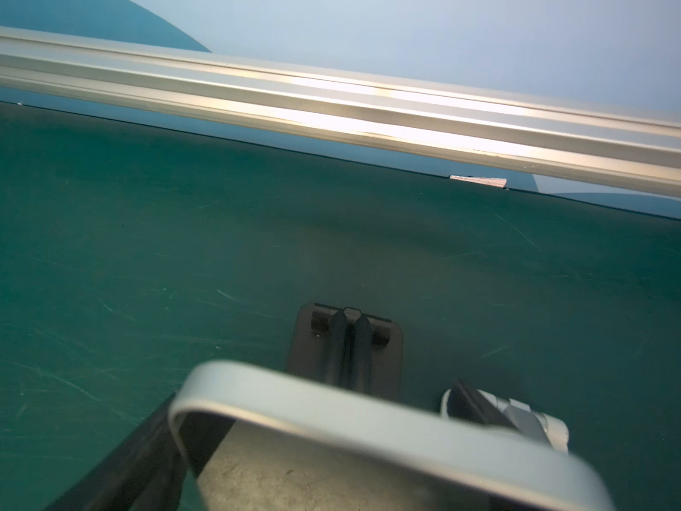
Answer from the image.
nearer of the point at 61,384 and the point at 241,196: The point at 61,384
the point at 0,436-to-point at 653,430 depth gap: 31 mm
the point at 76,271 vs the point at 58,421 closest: The point at 58,421
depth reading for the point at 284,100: 184 mm
